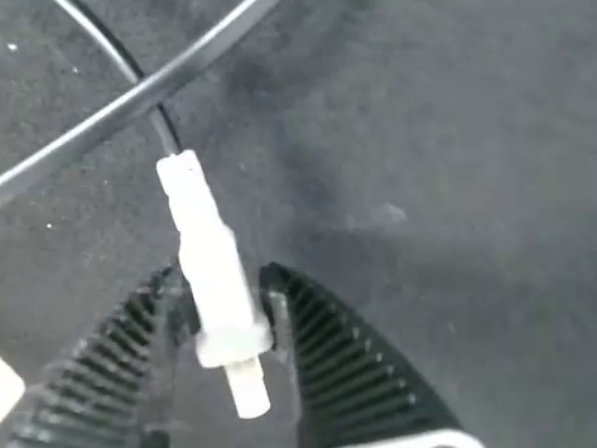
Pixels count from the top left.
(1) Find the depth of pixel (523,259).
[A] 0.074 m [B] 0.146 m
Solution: [B]
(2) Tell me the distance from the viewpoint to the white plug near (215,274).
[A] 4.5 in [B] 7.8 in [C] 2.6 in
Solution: [A]
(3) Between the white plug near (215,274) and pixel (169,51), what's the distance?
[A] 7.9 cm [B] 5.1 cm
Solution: [B]
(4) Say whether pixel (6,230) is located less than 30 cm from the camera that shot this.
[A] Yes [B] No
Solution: [A]
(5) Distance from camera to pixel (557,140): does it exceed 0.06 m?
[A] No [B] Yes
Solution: [B]
